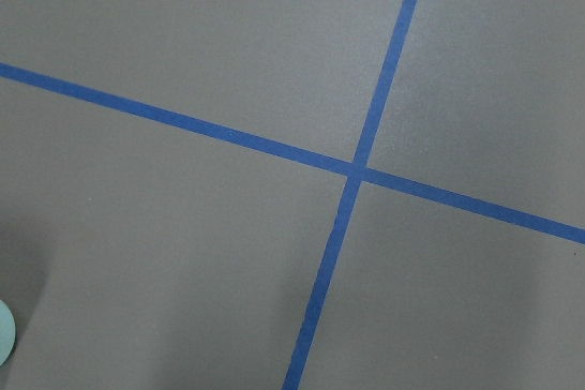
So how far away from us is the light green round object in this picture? About 312 mm.
